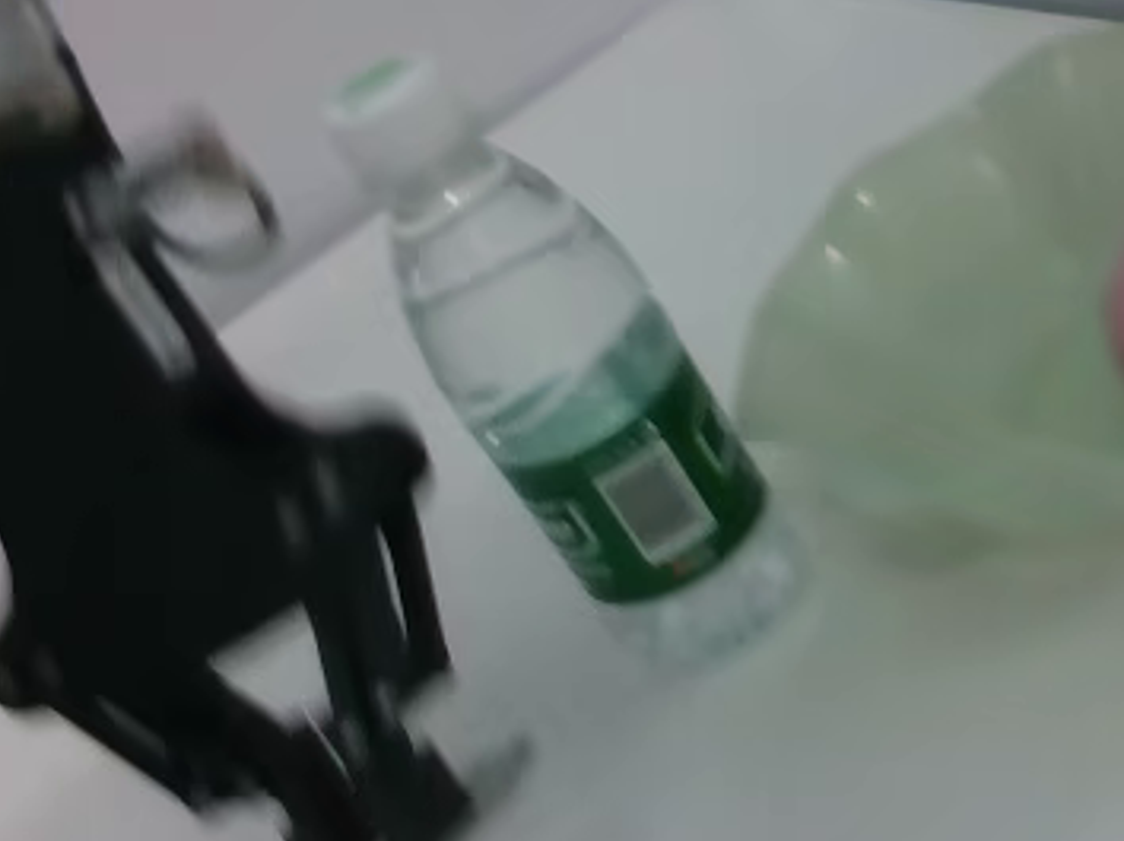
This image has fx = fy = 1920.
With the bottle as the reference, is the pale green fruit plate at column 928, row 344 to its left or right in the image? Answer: right
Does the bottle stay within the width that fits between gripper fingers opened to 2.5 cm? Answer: nope
